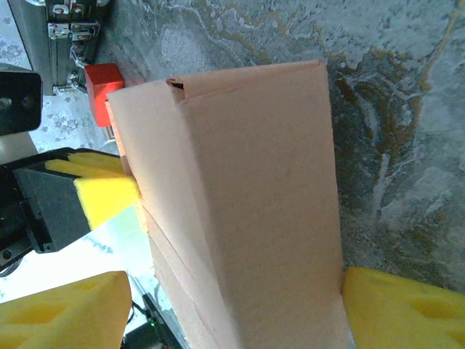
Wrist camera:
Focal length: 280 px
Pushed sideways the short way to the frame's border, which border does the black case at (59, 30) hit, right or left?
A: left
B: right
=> A
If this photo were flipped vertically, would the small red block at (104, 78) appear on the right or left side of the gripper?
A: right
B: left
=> B
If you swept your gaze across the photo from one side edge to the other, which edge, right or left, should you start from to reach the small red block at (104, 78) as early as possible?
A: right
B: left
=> B
